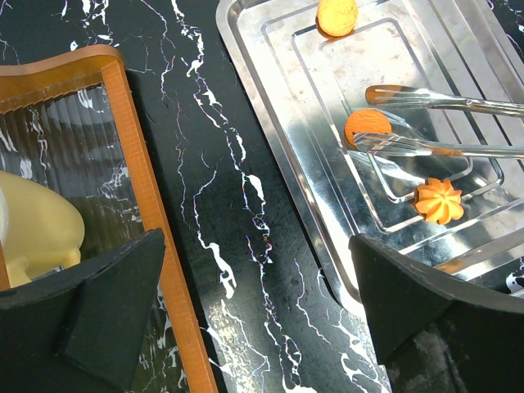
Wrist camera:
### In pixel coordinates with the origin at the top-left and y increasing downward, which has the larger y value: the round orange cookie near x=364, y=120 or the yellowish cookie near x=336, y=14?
the round orange cookie

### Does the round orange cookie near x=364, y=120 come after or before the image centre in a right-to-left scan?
before

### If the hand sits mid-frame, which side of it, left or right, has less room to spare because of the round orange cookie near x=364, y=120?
right

